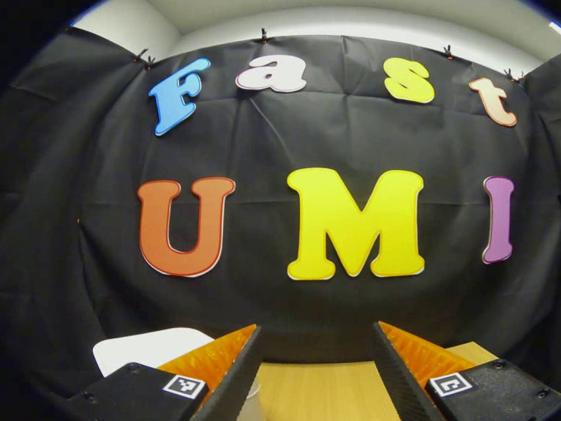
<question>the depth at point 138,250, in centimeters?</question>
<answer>58.5</answer>
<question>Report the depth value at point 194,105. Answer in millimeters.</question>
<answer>648</answer>
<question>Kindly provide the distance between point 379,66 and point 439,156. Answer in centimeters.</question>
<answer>41.6</answer>
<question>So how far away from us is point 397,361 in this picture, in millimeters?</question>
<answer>76</answer>
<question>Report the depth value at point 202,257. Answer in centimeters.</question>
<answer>55.9</answer>
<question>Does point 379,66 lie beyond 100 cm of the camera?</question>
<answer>no</answer>
